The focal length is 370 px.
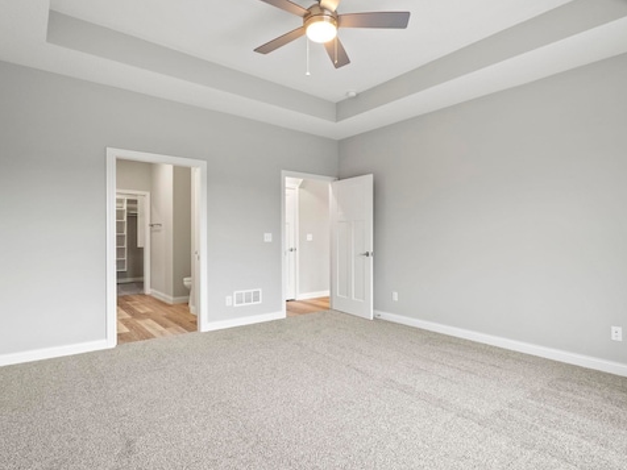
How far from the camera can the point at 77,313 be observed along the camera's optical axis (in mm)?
3752

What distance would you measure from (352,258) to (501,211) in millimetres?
2197

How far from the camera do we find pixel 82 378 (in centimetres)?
308

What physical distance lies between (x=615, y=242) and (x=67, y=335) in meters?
4.99

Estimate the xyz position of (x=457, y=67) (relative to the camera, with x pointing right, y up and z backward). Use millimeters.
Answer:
(1374, 1585, -3459)

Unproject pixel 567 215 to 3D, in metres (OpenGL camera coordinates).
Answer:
(2.32, 0.18, -3.27)

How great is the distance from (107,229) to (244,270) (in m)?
1.62

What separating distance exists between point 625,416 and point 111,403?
3.37 meters

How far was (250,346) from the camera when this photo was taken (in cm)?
389

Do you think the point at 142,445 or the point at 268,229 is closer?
the point at 142,445

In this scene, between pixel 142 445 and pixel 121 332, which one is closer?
pixel 142 445

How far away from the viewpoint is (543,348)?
344 centimetres

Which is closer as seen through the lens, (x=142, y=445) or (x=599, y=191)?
(x=142, y=445)

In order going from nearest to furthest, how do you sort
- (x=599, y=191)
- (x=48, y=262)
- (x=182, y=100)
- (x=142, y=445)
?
(x=142, y=445), (x=599, y=191), (x=48, y=262), (x=182, y=100)

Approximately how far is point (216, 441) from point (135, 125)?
3323 mm

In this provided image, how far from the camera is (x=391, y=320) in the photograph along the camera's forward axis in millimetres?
4987

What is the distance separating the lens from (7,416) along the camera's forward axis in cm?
247

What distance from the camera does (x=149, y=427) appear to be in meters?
2.28

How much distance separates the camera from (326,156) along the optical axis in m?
5.69

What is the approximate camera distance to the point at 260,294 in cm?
499

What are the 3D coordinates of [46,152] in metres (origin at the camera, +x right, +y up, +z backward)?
(-2.45, 0.77, -3.60)

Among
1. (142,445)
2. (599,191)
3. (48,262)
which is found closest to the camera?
(142,445)

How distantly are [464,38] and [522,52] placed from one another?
0.52 m
